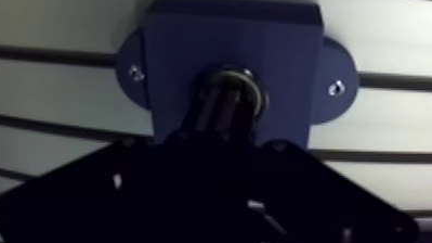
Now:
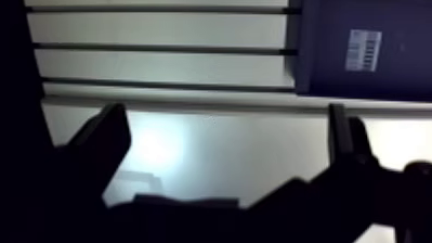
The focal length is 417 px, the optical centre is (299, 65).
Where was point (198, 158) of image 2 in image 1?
out of view
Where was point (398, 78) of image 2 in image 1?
out of view
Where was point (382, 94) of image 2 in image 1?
out of view
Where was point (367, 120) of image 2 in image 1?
out of view
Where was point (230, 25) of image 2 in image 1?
out of view
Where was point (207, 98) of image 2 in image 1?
out of view
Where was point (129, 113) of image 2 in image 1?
out of view
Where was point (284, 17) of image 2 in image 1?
out of view
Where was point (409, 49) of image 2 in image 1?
out of view
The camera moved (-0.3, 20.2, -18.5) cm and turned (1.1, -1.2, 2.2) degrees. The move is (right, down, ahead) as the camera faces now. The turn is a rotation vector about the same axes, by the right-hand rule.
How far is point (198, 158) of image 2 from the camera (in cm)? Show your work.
Same point in image 1: out of view, so can't triangulate
Depth by eye ≈ 53.0 cm
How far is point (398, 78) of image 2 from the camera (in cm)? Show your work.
Same point in image 1: out of view, so can't triangulate
Depth by eye ≈ 48.9 cm
